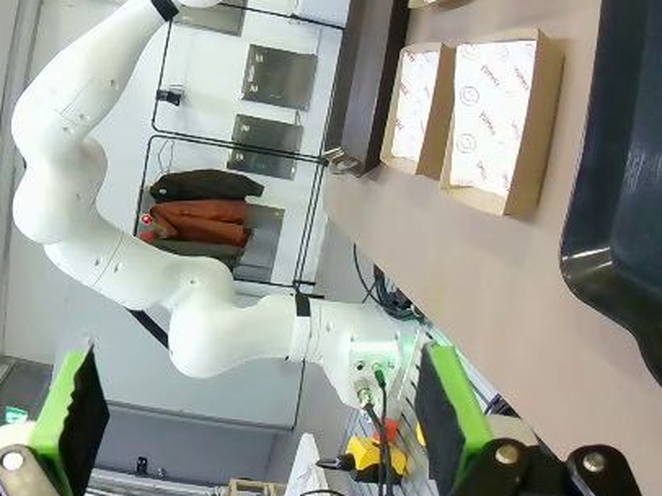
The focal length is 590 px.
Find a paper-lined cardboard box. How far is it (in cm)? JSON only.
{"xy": [424, 92], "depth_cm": 65.1}
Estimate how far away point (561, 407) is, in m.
0.335
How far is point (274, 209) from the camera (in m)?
4.401
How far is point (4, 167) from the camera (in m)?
4.040
